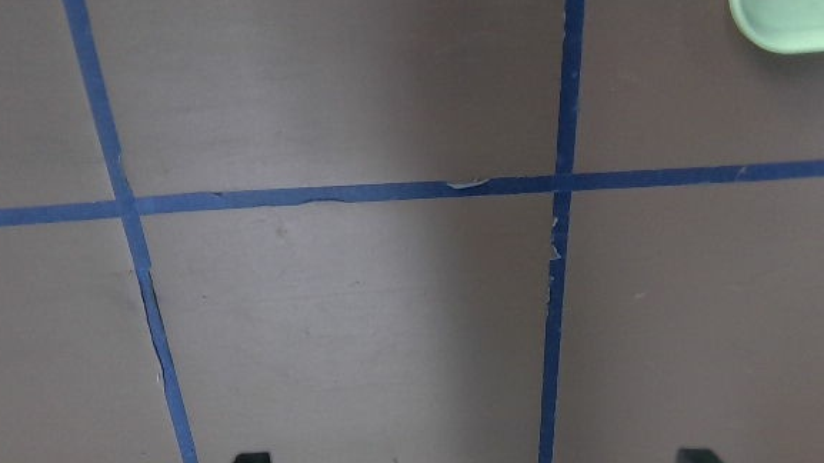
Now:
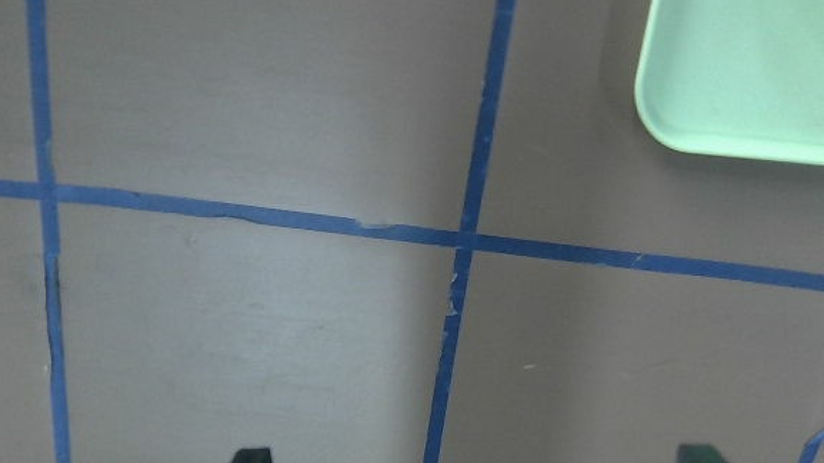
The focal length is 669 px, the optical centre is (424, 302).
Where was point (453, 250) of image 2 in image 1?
[551, 195]
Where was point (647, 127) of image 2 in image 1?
[745, 34]
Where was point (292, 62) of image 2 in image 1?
[360, 27]
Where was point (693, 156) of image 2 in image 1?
[794, 56]
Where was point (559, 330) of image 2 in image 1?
[664, 256]
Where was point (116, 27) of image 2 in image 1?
[168, 23]
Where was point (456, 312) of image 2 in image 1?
[559, 255]
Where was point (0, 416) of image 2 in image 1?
[122, 429]
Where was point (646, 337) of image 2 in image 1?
[753, 248]
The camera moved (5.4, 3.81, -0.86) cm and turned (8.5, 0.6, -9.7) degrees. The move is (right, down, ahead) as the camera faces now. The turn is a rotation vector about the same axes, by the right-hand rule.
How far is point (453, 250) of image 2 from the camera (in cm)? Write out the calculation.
Same point in image 1: (551, 195)
Lens distortion: small
Without the rotation = (551, 195) rotated by (-8.5, -0.6, 9.7) degrees = (550, 317)
Parallax in x = 550 − 453 = 97 px
Pixels from centre = 550 − 424 = 126 px
Depth = (focal length × move right − pixels from centre × move ahead) / parallax = (669 × 5.4 − 126 × (-0.86)) / 97 = (3612.6 − (-108.36)) / 97 = 3720.96 / 97 = 38.4 cm
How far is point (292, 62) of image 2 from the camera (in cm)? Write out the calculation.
Same point in image 1: (360, 27)
Lens distortion: small
Without the rotation = (360, 27) rotated by (-8.5, -0.6, 9.7) degrees = (393, 130)
Parallax in x = 393 − 292 = 101 px
Pixels from centre = 393 − 424 = -31 px
Depth = (focal length × move right − pixels from centre × move ahead) / parallax = (669 × 5.4 − (-31) × (-0.86)) / 101 = (3612.6 − 26.66) / 101 = 3585.94 / 101 = 35.5 cm
